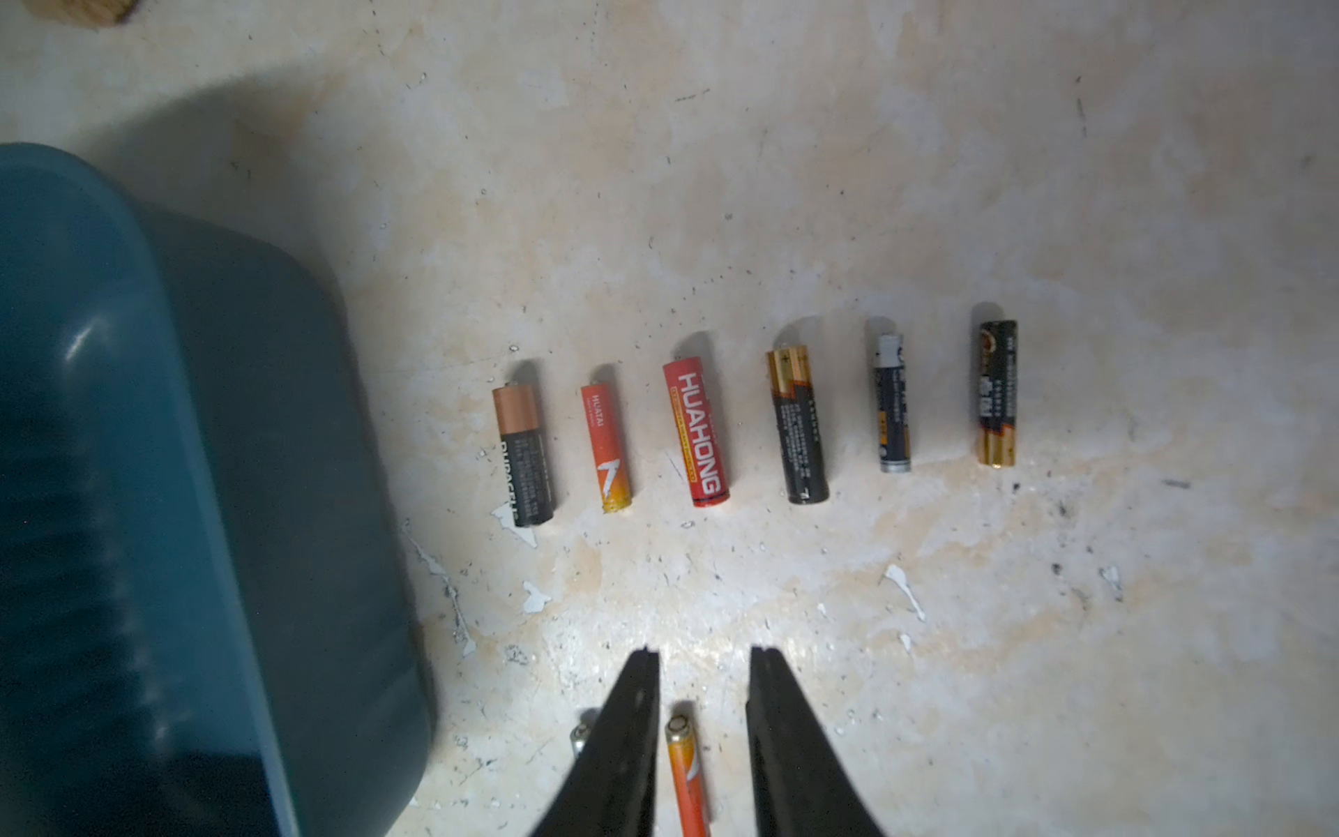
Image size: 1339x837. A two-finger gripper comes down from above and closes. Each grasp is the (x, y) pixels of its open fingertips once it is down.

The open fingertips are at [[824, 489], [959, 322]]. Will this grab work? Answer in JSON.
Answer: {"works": false, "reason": "blocked"}

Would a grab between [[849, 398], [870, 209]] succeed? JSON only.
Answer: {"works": false, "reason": "slips"}

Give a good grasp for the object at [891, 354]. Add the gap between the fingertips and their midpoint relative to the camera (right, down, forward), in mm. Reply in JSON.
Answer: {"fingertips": [[839, 407], [938, 400]], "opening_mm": 31, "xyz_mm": [69, -2, 158]}

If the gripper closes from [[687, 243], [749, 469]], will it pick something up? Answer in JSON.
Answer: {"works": false, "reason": "slips"}

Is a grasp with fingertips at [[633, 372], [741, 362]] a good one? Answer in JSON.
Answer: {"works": true}

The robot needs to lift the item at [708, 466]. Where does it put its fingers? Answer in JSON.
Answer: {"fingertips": [[652, 443], [748, 418]]}

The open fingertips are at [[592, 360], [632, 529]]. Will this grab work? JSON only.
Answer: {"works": true}

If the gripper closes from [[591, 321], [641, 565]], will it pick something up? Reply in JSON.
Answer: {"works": true}

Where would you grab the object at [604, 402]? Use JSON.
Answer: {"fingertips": [[570, 454], [651, 437]]}

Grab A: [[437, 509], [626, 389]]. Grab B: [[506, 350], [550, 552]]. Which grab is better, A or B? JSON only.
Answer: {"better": "B", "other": "blocked"}

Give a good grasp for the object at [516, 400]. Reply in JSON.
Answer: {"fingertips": [[490, 458], [575, 444]]}

